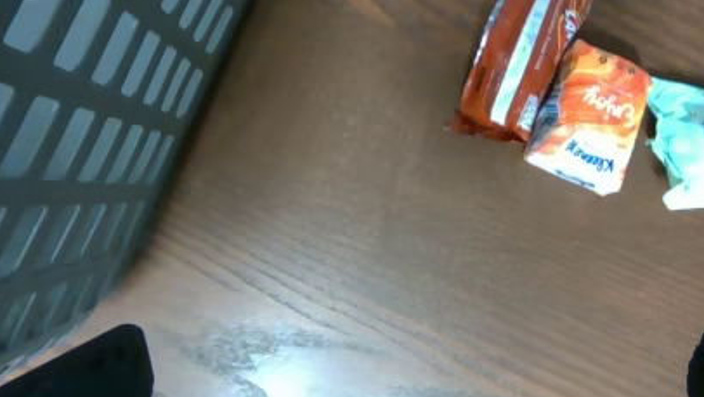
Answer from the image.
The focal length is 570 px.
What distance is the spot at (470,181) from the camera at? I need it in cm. 33.0 centimetres
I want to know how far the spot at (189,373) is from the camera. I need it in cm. 34.3 centimetres
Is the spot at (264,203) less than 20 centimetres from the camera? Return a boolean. False
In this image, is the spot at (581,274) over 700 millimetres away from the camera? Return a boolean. False
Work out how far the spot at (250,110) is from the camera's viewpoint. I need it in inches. 13.5 inches
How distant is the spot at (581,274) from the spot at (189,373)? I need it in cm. 23.5 centimetres
